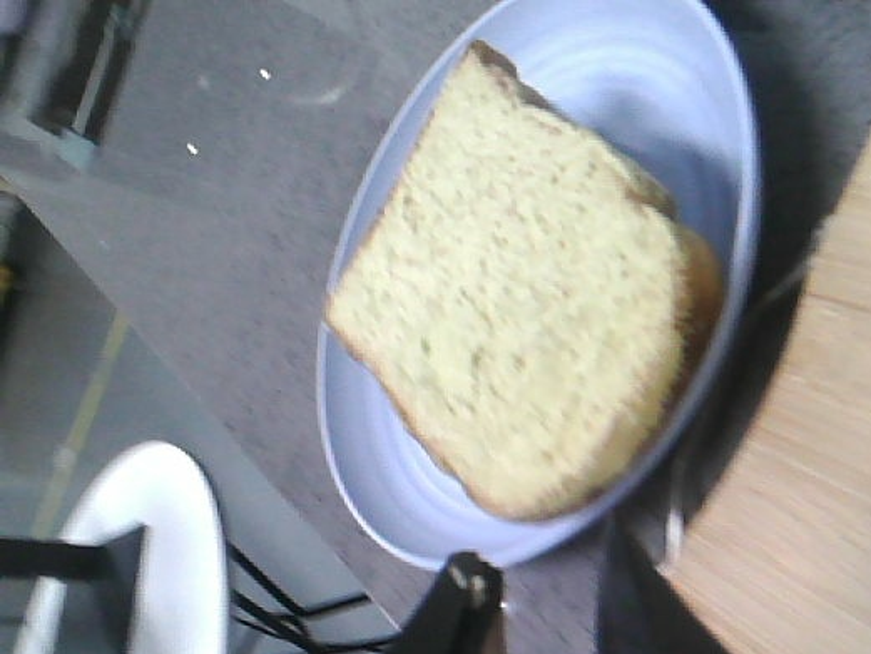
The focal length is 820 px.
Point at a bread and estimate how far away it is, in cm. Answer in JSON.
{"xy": [525, 296], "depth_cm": 24.3}
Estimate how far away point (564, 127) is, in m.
0.24
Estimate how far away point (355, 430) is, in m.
0.36
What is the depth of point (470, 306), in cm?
25.8
